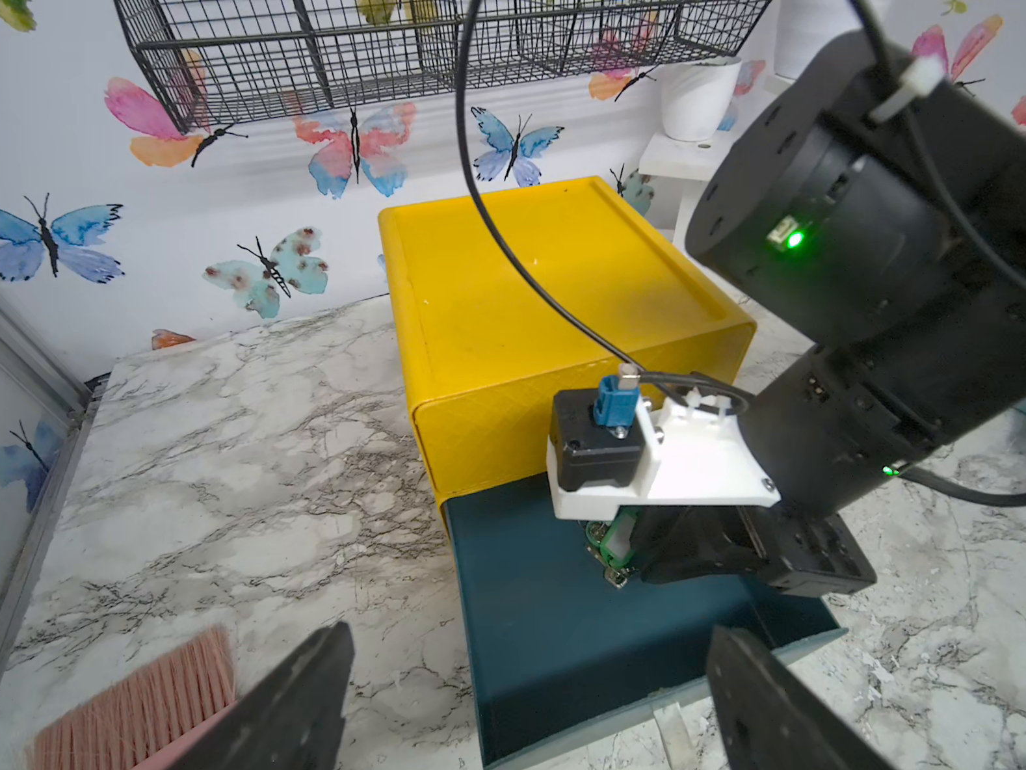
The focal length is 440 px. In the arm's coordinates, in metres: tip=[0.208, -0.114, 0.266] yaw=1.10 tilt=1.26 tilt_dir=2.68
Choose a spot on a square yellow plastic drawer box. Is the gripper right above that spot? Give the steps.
Square yellow plastic drawer box: pixel (492, 350)
Spot straight below the gripper: (533, 752)
Error right in the picture ≈ -0.018 m
Error up in the picture ≈ 0.136 m
Picture right, in the arm's axes = (cos(yaw), sin(yaw)) = (cos(1.10), sin(1.10)) = (0.454, 0.891)
Picture up, in the arm's axes = (-sin(yaw), cos(yaw)) = (-0.891, 0.454)
Move = error right * picture right + error up * picture up = -0.018 * (0.454, 0.891) + 0.136 * (-0.891, 0.454) = (-0.129, 0.046) m
Goal = tip + move = (0.208, -0.114) + (-0.129, 0.046) = (0.079, -0.068) m
Distance to move = sqrt((-0.129)^2 + 0.046^2) = 0.137 m
Lined up (within 0.02 m)? 0.137 >= 0.02, so no
